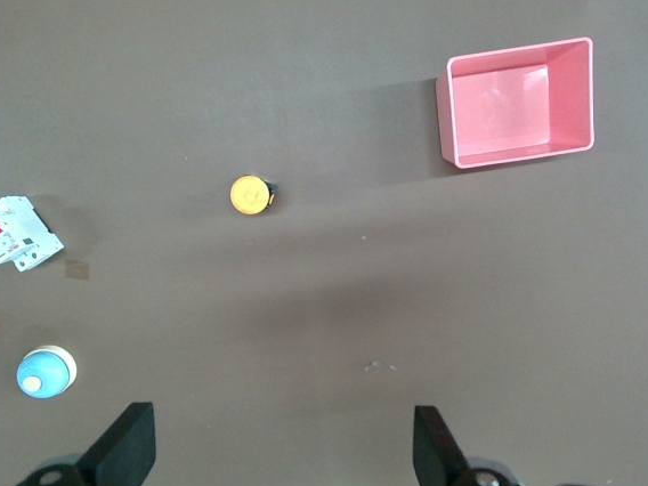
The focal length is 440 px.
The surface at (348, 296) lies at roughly 552 mm from the camera.
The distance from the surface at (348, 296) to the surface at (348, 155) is 171 mm.
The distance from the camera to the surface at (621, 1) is 498 mm.
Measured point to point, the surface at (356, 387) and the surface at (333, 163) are 290 mm apart.
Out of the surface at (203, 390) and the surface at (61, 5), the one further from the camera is the surface at (203, 390).
